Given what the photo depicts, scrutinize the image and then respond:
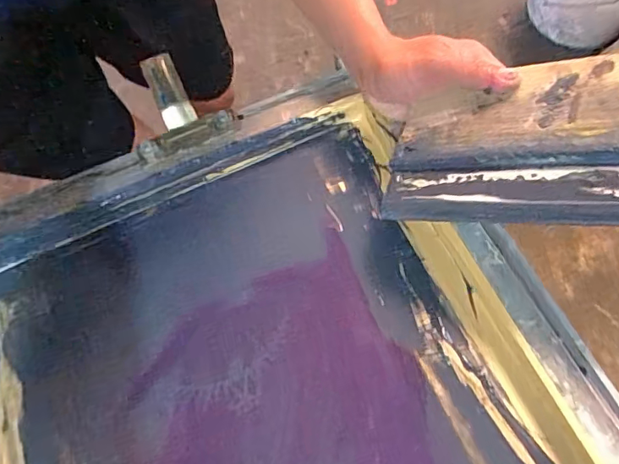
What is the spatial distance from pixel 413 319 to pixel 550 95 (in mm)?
183

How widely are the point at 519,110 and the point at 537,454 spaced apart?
0.724 feet

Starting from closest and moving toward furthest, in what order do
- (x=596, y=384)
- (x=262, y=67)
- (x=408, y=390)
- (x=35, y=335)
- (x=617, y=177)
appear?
(x=617, y=177) → (x=596, y=384) → (x=408, y=390) → (x=35, y=335) → (x=262, y=67)

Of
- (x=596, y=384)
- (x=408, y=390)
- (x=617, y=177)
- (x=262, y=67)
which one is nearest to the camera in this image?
(x=617, y=177)

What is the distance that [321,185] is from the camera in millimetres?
429

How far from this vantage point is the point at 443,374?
35.2cm

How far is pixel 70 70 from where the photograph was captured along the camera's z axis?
1.880 ft

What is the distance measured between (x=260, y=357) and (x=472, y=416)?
149 millimetres

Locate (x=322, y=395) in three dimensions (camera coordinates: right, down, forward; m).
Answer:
(0.012, 0.109, 0.362)

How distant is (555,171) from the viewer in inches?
10.98

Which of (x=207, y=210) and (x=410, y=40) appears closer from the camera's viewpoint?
(x=410, y=40)

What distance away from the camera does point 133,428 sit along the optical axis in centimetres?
37.8

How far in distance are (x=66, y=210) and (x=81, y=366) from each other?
0.380 ft

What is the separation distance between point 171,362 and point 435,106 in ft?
0.86

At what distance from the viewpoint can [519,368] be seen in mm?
341

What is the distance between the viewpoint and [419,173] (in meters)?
0.34

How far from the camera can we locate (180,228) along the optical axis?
423 millimetres

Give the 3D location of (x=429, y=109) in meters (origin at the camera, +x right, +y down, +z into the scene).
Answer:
(0.090, -0.092, 0.362)

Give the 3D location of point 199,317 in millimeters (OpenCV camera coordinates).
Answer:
(-76, 60, 399)

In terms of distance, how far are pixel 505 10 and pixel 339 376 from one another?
4.190 feet

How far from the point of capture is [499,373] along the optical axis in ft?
1.13

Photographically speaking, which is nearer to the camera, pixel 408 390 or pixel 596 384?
pixel 596 384

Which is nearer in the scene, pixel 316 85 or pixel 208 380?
pixel 208 380
